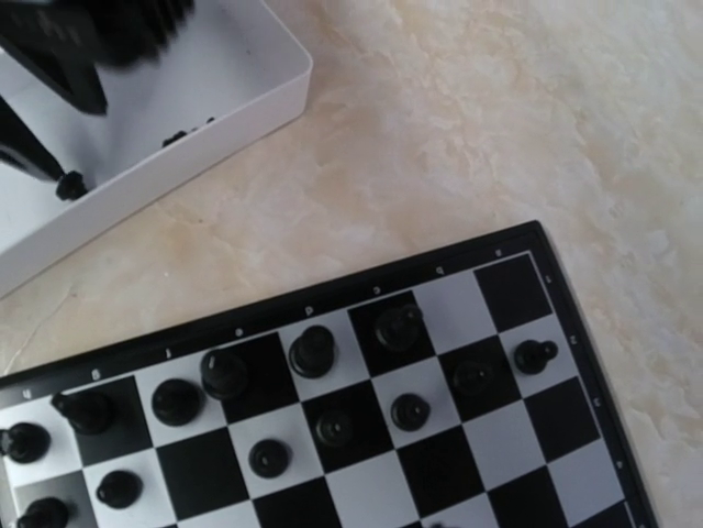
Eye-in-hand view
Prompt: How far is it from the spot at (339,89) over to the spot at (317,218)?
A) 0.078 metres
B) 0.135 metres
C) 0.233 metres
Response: A

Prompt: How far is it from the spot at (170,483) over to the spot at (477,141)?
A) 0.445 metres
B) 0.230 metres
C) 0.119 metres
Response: B

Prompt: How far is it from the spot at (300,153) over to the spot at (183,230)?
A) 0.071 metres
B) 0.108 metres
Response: A

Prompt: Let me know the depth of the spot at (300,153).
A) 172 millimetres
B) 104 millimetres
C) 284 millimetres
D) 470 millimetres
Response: C

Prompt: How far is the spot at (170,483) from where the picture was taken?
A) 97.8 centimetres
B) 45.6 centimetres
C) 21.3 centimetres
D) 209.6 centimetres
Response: C

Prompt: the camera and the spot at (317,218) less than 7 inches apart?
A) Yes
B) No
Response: B

